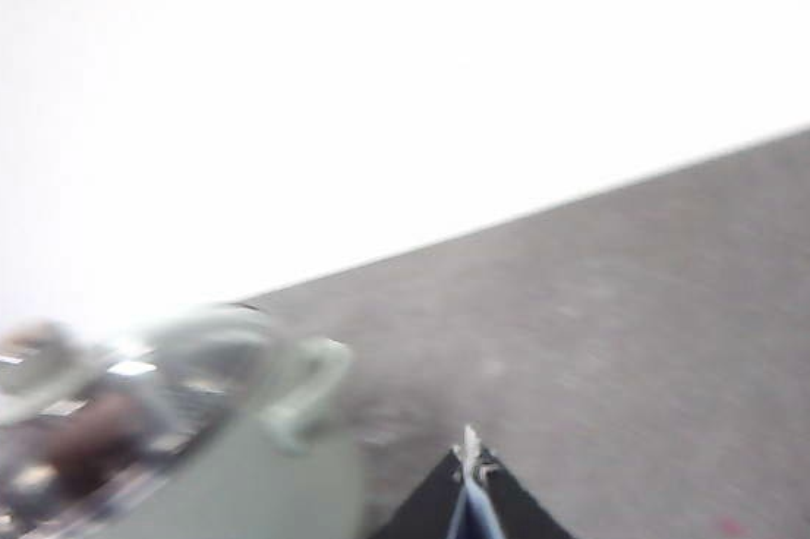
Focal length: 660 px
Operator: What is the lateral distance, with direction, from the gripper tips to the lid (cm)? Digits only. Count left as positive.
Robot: +23
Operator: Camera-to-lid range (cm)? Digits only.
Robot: 37
